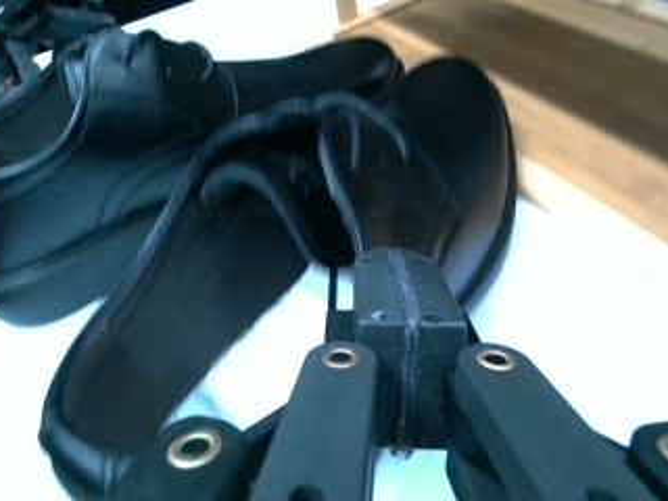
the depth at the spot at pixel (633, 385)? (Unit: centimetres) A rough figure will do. 18 cm
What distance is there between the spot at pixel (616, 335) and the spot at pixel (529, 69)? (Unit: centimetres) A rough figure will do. 21 cm
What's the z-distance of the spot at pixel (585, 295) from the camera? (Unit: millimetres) 207 mm
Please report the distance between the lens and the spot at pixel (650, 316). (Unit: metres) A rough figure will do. 0.19 m
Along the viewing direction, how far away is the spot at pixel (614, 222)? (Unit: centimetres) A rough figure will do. 23 cm
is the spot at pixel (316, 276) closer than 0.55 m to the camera yes
